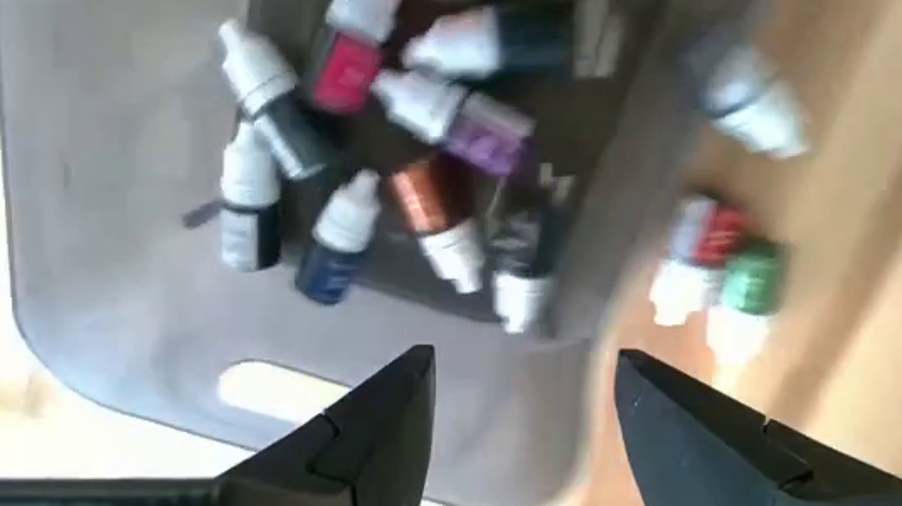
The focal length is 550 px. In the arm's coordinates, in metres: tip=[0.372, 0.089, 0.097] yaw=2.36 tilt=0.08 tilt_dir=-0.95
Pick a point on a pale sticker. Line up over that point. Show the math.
Pale sticker: pixel (273, 387)
Spot straight below the gripper: (537, 259)
Error right in the picture ~ -0.108 m
Error up in the picture ~ -0.061 m
Picture right, in the arm's axes = (cos(yaw), sin(yaw)) = (cos(2.36), sin(2.36)) = (-0.710, 0.704)
Picture up, in the arm's axes = (-sin(yaw), cos(yaw)) = (-0.704, -0.710)
Move = error right * picture right + error up * picture up = -0.108 * (-0.710, 0.704) + (-0.061) * (-0.704, -0.710) = (0.120, -0.033) m
New position = tip + move = (0.372, 0.089) + (0.120, -0.033) = (0.492, 0.056) m
Distance to move = sqrt(0.120**2 + (-0.033)**2) = 0.124 m
Lined up before the move (within 0.02 m)? 0.124 >= 0.02, so no
